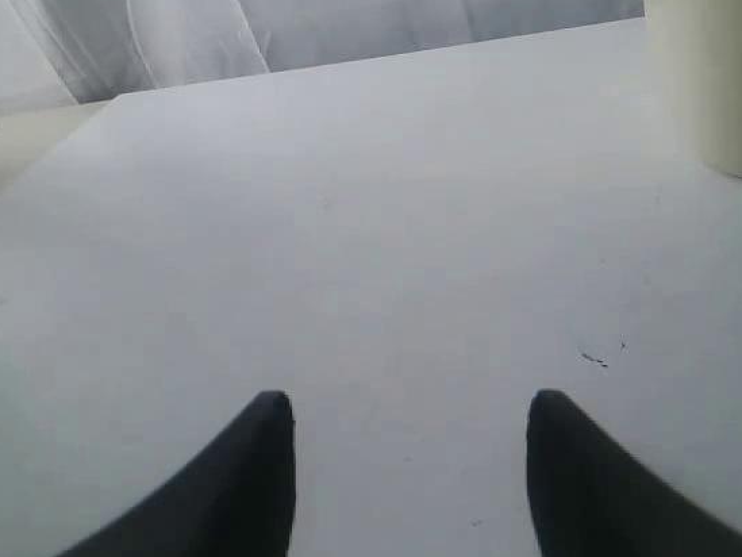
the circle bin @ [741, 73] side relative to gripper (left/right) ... Right
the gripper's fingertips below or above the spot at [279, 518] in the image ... Above
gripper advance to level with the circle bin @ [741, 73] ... 0.271m
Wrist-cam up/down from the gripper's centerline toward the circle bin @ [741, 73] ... Up
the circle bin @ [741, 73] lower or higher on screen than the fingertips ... Higher
